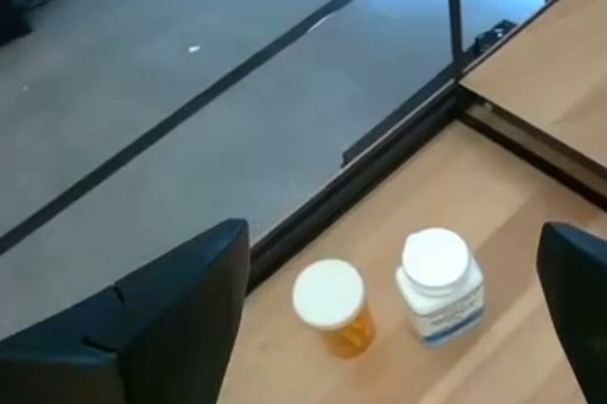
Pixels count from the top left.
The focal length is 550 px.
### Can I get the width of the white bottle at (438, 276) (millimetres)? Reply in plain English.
The true width of the white bottle at (438, 276) is 49 mm.

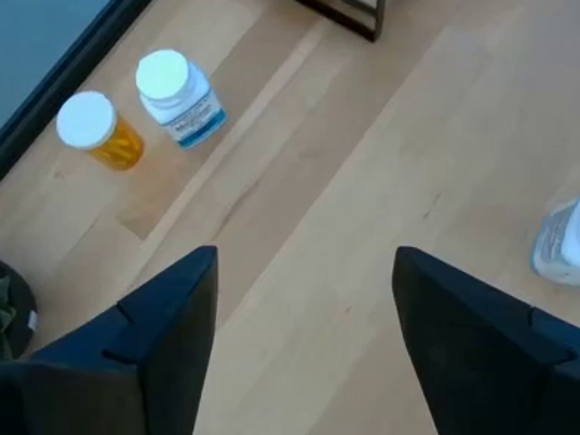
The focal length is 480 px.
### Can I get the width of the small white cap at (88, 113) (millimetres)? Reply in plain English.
The true width of the small white cap at (88, 113) is 47 mm.

